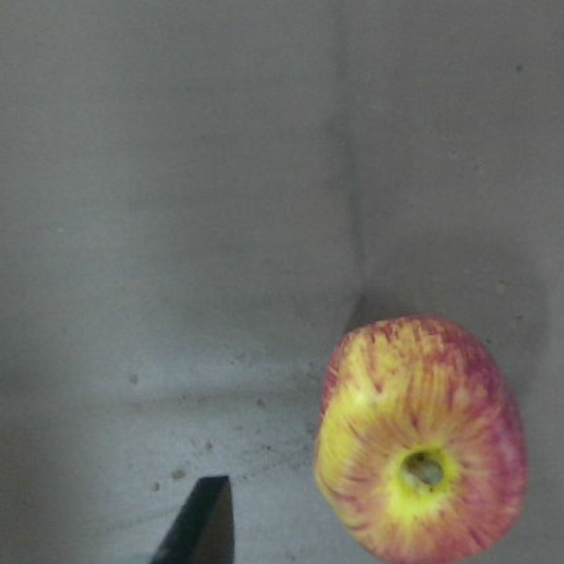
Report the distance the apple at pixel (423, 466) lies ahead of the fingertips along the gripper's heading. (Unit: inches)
0.4
